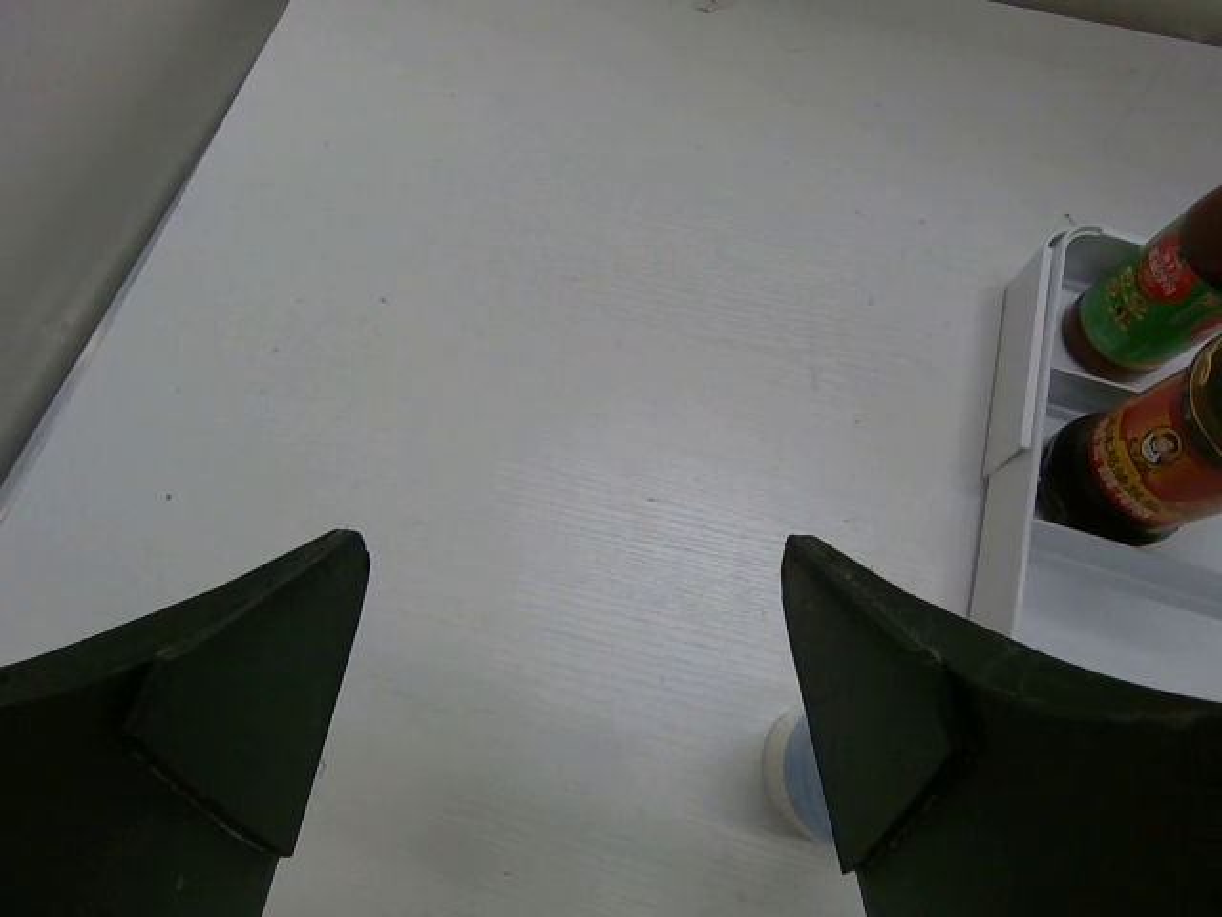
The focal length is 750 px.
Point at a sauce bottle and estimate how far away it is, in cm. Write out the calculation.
Position in the image: (1131, 472)
Opposite edges: (1119, 408), (1185, 520)
Span in pixels = √((1185 - 1119)² + (520 - 408)²) = 130 px
Physical span ≈ 5.3 cm
Distance = focal length × physical span / span in pixels = 750 × 5.3 / 130 = 30.6 cm
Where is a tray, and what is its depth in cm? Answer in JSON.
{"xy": [1041, 564], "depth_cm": 35.9}
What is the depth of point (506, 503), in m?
0.371
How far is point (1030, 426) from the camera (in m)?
0.347
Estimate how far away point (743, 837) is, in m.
0.320
